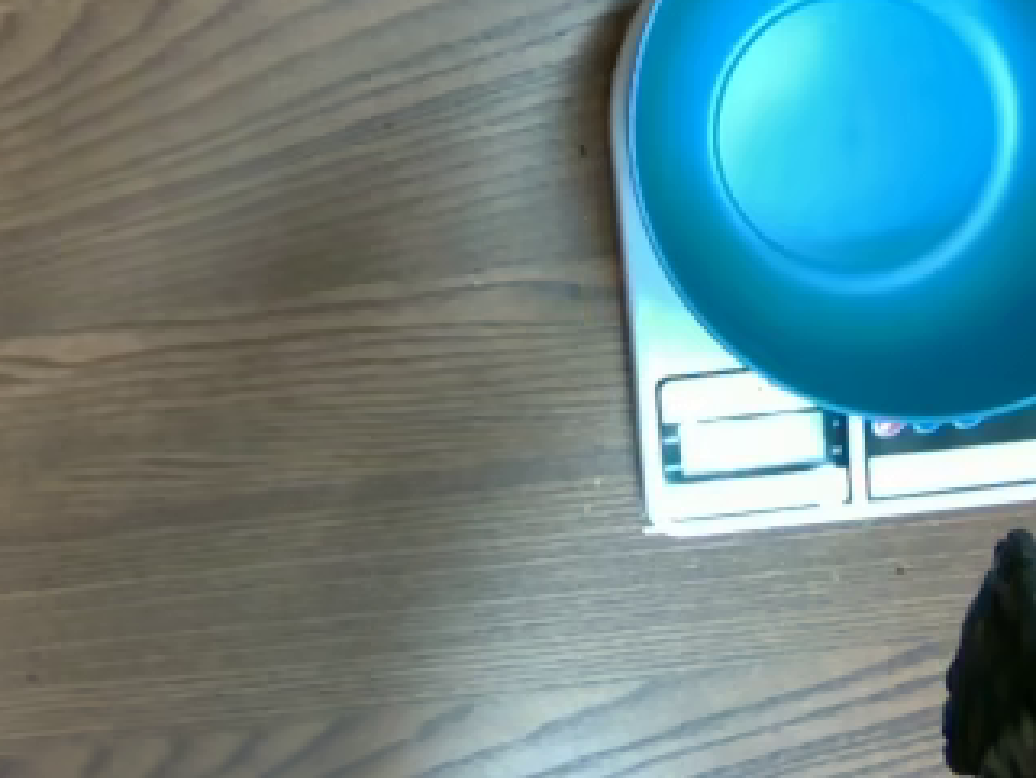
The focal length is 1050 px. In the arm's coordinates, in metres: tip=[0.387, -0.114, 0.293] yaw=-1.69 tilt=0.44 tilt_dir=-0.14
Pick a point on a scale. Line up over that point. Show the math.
Scale: pixel (756, 463)
Where the gripper would land: (468, 312)
Error right in the picture ≈ 0.105 m
Error up in the picture ≈ -0.053 m
Picture right, in the arm's axes = (cos(yaw), sin(yaw)) = (cos(-1.69), sin(-1.69)) = (-0.119, -0.993)
Picture up, in the arm's axes = (-sin(yaw), cos(yaw)) = (0.993, -0.119)
Move = error right · picture right + error up · picture up = 0.105 · (-0.119, -0.993) + (-0.053) · (0.993, -0.119) = (-0.065, -0.098) m
Target = tip + move = (0.387, -0.114) + (-0.065, -0.098) = (0.322, -0.212) m
Length of the move = √((-0.065)² + (-0.098)²) = 0.118 m
Lined up before the move (within 0.02 m)? 0.118 ≥ 0.02, so no
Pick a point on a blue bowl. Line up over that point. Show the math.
Blue bowl: pixel (937, 75)
Where the gripper would land: (468, 312)
Error right in the picture ≈ 0.159 m
Error up in the picture ≈ 0.086 m
Picture right, in the arm's axes = (cos(yaw), sin(yaw)) = (cos(-1.69), sin(-1.69)) = (-0.119, -0.993)
Picture up, in the arm's axes = (-sin(yaw), cos(yaw)) = (0.993, -0.119)
Move = error right · picture right + error up · picture up = 0.159 · (-0.119, -0.993) + 0.086 · (0.993, -0.119) = (0.066, -0.168) m
Target = tip + move = (0.387, -0.114) + (0.066, -0.168) = (0.453, -0.282) m
Length of the move = √(0.066² + (-0.168)²) = 0.180 m
Lined up before the move (within 0.02 m)? 0.180 ≥ 0.02, so no
